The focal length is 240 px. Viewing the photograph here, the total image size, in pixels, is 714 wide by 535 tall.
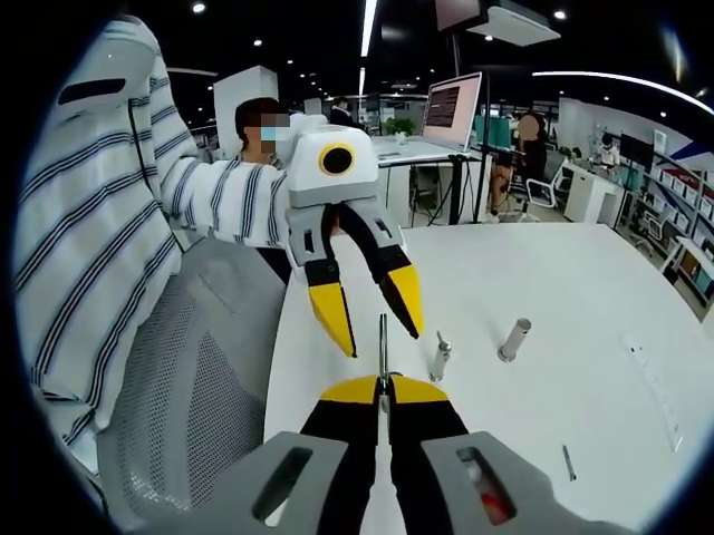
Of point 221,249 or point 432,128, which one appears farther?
point 432,128

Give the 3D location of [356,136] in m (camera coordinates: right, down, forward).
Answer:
(-0.012, -0.102, 0.155)

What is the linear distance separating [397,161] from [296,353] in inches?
18.76

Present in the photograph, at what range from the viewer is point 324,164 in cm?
16.0

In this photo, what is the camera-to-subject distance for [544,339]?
275 mm

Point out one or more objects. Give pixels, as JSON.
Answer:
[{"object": "mesh chair", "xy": [190, 378]}, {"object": "loose cotter pin", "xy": [568, 464]}]

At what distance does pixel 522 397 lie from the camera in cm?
21.4

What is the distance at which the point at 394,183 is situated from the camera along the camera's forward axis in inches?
73.08

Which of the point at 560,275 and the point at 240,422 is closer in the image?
the point at 240,422

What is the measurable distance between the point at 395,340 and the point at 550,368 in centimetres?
22.6

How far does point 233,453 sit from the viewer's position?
0.18m

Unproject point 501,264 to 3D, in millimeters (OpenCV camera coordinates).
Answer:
(263, -19, 433)

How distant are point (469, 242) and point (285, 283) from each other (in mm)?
403

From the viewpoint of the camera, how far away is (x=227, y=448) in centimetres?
17.2

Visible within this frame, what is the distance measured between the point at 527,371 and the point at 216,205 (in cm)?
45.4

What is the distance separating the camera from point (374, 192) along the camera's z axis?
19.9cm

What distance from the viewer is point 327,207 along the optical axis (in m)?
0.20

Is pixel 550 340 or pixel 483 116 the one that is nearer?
pixel 550 340
